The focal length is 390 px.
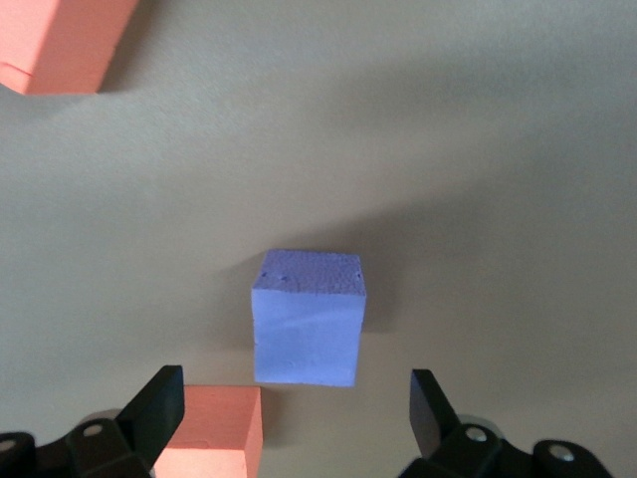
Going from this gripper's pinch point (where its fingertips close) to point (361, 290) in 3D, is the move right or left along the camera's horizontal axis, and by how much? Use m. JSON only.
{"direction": "right", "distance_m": 0.032}

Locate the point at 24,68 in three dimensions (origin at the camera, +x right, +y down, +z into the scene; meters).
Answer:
(-0.130, -0.077, 0.168)

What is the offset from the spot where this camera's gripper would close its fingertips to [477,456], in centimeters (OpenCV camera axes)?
(4.9, -0.9, -6.8)

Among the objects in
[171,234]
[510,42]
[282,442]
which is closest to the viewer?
[510,42]

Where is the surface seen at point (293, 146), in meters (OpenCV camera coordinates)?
(-0.017, -0.058, 0.234)

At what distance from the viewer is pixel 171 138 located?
23.3 centimetres

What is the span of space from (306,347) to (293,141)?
0.121m

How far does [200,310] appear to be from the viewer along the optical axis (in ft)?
0.905

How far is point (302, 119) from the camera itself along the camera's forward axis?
0.228 metres

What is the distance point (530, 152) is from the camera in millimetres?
233

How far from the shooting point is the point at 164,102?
0.226 m

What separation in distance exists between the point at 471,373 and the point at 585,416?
10.6cm

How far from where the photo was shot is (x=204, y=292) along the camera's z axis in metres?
0.271

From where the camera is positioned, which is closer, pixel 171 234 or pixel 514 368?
pixel 171 234

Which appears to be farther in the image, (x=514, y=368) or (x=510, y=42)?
(x=514, y=368)

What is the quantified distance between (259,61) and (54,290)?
0.213 m

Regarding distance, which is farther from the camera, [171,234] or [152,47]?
[171,234]

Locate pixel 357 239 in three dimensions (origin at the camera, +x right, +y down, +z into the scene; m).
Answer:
(0.024, -0.003, 0.255)

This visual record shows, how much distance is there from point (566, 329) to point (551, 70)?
17.8 cm

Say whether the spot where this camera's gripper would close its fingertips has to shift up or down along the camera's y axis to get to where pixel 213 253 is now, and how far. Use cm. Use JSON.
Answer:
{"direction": "up", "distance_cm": 5.5}

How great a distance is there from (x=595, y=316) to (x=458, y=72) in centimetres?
19.9

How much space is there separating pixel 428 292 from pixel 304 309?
0.339ft

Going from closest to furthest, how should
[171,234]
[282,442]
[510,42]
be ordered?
[510,42] → [171,234] → [282,442]

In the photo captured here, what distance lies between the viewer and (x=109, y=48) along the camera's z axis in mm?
211

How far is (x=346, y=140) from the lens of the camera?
0.232 meters

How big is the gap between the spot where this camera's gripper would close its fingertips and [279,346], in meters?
0.055

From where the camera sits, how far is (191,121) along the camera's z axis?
23.0cm
